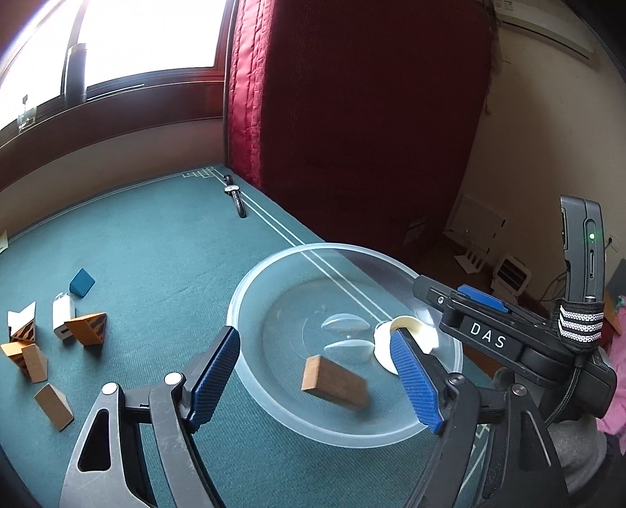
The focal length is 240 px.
From the viewpoint, the red curtain at (352, 117) is farther than the brown wooden block at (335, 381) by approximately 343mm.
The wristwatch at (235, 199) has a depth from the camera of 388mm.
Seen from the camera, the surface at (497, 170) lies at a depth of 1301mm.
The camera sees the surface at (436, 449) at a depth of 44mm.
The depth of the surface at (511, 247) is 1397mm.
The distance from the camera to the surface at (487, 288) is 1448mm.
The z-distance from the camera to the surface at (107, 232) is 288mm.
